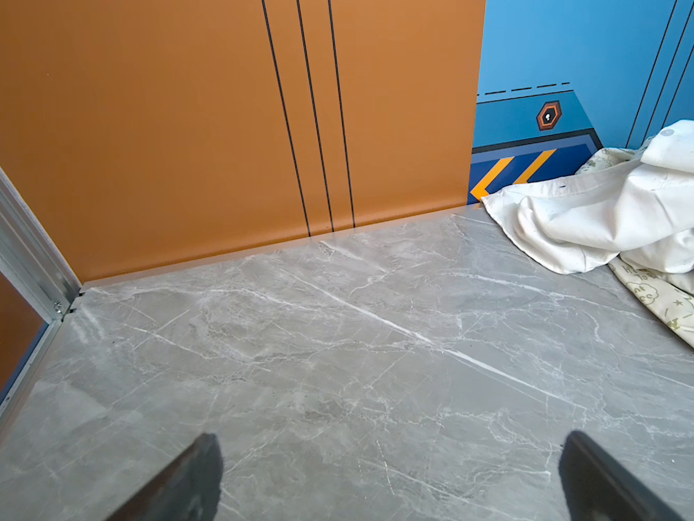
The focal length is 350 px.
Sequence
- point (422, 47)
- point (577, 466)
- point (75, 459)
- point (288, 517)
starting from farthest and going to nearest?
point (422, 47) → point (75, 459) → point (288, 517) → point (577, 466)

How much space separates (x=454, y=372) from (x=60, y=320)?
0.48 m

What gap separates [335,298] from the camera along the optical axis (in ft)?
1.42

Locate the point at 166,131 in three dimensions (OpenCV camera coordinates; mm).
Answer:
(-213, -147, 457)

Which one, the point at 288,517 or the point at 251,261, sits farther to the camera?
the point at 251,261

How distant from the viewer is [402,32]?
432 millimetres

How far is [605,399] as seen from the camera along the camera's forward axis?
11.32 inches

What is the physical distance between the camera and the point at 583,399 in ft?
0.95

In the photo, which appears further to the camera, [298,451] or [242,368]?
[242,368]

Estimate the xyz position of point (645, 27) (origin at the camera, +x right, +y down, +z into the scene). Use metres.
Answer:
(0.460, -0.335, 0.472)

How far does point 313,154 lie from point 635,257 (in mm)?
418

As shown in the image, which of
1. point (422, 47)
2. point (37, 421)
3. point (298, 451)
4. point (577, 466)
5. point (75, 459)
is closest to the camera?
point (577, 466)

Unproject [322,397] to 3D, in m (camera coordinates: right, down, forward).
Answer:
(-0.020, 0.119, 0.336)

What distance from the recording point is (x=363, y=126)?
49.1 centimetres

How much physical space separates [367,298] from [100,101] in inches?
14.26

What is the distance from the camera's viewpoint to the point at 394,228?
528 millimetres

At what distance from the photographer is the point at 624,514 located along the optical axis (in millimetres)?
65

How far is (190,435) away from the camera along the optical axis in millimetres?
329

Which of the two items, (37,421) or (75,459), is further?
(37,421)

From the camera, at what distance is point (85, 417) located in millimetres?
359

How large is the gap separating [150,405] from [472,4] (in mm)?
554

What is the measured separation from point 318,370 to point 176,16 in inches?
14.83

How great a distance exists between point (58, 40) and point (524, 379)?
1.839ft
